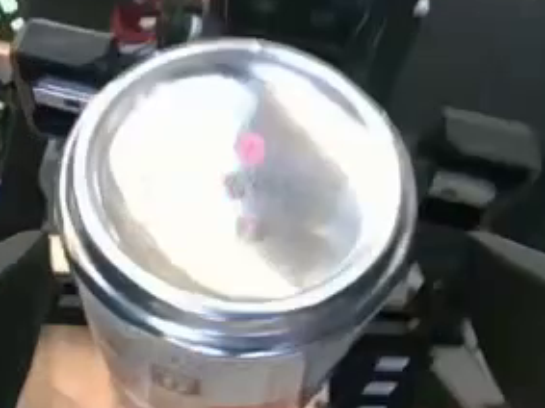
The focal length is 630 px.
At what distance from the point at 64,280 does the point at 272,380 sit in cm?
67.3

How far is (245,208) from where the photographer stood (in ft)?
0.33

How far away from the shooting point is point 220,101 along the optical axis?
10.8 cm

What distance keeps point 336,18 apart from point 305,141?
0.325 ft

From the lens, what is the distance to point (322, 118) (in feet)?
0.35

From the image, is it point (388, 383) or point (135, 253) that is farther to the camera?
point (388, 383)

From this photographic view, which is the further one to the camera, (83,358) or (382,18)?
(83,358)

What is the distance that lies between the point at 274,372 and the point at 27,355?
0.126ft

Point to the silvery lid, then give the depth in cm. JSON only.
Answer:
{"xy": [241, 195], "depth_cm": 10.1}

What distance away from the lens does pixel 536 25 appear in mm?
2561

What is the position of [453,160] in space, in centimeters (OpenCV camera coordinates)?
(6.0, -1.5, 21.8)

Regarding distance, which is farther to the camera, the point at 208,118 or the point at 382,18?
the point at 382,18

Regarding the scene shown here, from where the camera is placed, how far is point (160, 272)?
92mm

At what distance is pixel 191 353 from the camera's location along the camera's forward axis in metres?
0.09

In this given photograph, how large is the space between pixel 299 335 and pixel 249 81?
4.4 centimetres

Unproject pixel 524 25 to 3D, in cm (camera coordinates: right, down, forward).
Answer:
(102.0, -72.9, 260.1)

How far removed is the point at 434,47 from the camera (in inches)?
115.80

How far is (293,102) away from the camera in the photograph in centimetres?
10.9
